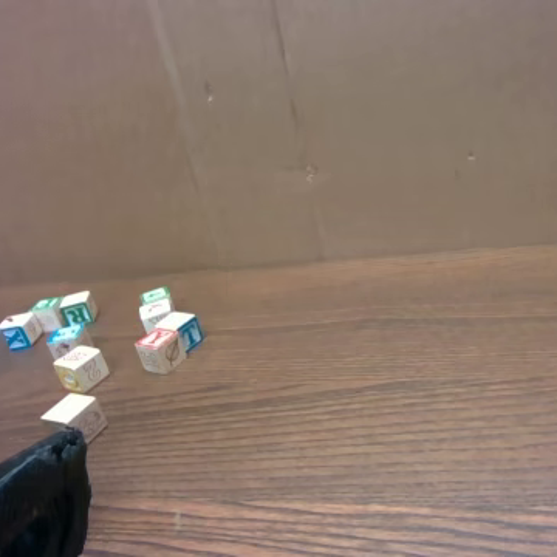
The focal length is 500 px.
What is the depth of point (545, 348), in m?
0.412
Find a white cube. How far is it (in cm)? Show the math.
Position in the image: (158, 347)
Edge pixels: (152, 332), (169, 372)
Span in the image = sqrt((169 - 152)^2 + (372 - 332)^2) = 43 px
Physical span ≈ 4.1 cm
Distance = focal length * physical span / span in the image = 500 * 4.1 / 43 = 47.7 cm
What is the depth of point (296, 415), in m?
0.387
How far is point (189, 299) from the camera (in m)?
0.614
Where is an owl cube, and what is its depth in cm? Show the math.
Position in the image: (178, 322)
Edge pixels: (167, 314), (200, 341)
Span in the image = sqrt((200 - 167)^2 + (341 - 314)^2) = 43 px
Physical span ≈ 4.3 cm
Distance = focal length * physical span / span in the image = 500 * 4.3 / 43 = 50.0 cm
